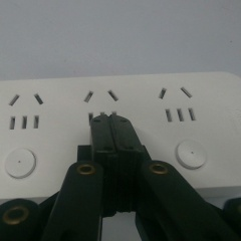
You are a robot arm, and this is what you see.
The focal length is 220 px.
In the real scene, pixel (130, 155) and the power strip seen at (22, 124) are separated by six centimetres, point to point.
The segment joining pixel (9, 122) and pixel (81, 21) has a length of twelve centimetres.
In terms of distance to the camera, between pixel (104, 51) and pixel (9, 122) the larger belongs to pixel (104, 51).
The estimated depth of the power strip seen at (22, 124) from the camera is eleven centimetres.
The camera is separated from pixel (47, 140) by ten centimetres.
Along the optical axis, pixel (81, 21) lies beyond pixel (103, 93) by six centimetres.
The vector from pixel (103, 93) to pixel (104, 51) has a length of seven centimetres.
